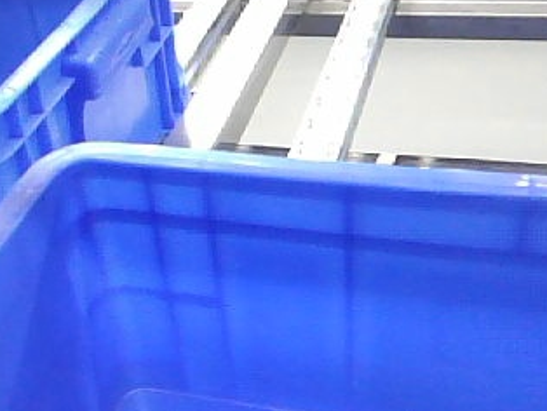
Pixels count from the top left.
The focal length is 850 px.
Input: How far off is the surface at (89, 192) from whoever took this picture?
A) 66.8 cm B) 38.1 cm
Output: B
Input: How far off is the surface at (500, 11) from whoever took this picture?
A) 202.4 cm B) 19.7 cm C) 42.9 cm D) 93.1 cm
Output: D
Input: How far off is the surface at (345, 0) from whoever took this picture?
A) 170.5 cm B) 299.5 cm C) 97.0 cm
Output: C
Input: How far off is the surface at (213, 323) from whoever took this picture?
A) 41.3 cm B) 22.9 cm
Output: A
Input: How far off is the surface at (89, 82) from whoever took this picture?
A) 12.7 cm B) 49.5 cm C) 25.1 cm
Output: B
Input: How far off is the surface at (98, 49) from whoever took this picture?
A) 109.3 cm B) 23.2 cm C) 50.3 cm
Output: C
